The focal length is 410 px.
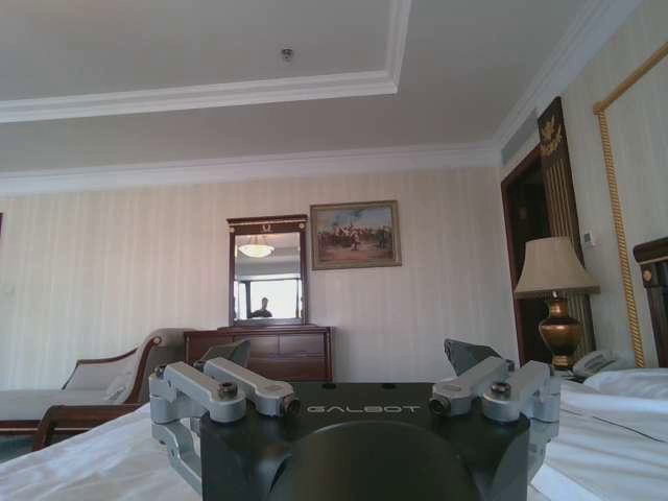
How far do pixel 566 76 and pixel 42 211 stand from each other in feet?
14.531

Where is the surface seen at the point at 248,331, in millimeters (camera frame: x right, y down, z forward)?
(-605, 590, 3072)

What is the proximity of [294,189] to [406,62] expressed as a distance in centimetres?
157.6

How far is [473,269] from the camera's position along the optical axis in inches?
136.81

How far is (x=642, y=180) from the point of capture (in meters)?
1.803

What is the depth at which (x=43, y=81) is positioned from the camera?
2705 mm

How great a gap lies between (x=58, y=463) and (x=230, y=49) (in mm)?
2357

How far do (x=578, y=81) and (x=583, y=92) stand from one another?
99mm

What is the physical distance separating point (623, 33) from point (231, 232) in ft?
9.719

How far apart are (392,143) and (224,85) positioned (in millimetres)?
1510

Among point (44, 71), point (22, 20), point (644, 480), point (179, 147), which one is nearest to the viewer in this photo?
point (644, 480)

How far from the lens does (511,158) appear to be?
3336 millimetres

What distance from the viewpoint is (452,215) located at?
357.2 cm

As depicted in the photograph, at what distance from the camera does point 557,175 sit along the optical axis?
2.511m

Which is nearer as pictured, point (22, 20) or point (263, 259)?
point (22, 20)

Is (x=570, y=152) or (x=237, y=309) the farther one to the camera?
(x=237, y=309)

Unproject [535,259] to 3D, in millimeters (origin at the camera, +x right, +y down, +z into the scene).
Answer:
(1120, 35, 2206)

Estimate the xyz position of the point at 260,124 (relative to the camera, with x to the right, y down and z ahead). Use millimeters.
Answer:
(-534, -995, 3162)

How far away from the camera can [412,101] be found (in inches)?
115.50

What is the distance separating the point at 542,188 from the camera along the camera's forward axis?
3.231 meters

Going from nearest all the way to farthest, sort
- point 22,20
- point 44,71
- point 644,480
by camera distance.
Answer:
1. point 644,480
2. point 22,20
3. point 44,71

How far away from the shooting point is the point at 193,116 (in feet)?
9.826
